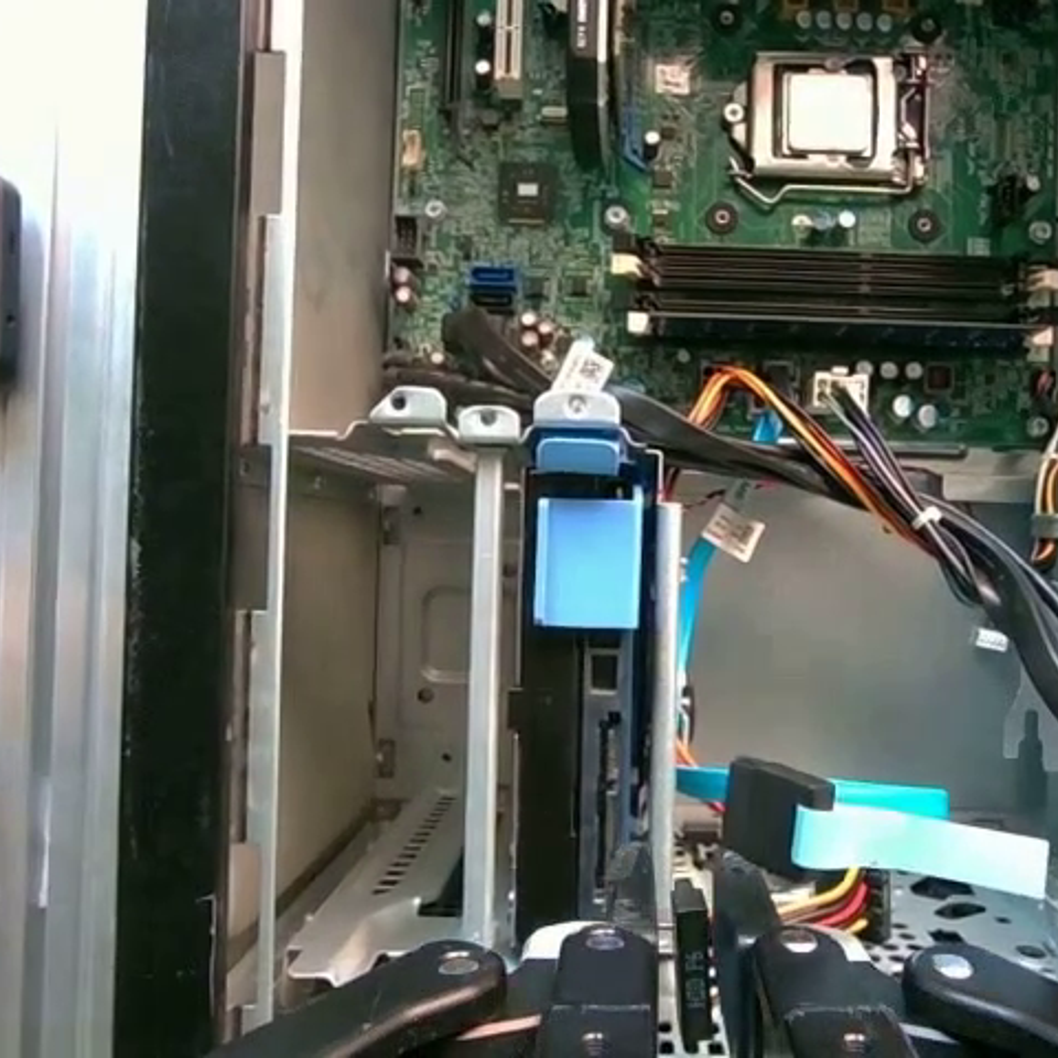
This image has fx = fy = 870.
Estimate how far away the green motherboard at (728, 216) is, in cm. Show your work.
Real size ≈ 24.3 cm
Endpoints: (396, 208), (1057, 225)
Size in pixels = √((1057 - 396)² + (225 - 208)²) = 661 px
Depth = focal length × real size / size in pixels = 870 × 24.3 / 661 = 32.0 cm
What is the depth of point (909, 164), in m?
0.316
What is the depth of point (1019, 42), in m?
0.321
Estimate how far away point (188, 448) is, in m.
0.158
